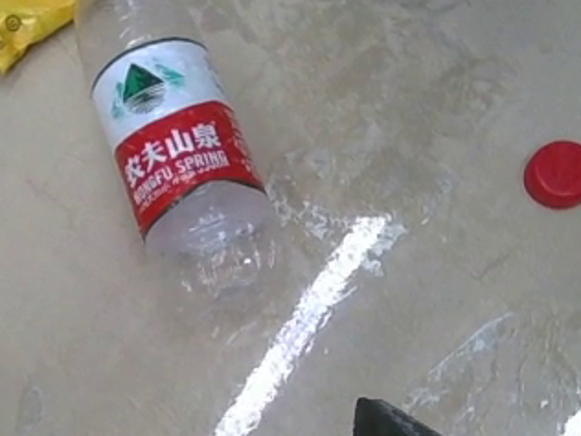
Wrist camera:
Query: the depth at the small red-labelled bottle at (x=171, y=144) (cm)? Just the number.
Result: 32.2
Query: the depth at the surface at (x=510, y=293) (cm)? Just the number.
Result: 35.7
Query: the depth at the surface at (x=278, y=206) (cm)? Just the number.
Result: 37.7
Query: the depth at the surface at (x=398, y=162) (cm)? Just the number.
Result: 38.3
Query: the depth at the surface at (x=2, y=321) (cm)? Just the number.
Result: 36.1
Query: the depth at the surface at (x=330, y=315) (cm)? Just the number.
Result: 35.6
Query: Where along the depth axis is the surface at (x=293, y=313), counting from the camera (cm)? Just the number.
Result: 35.7
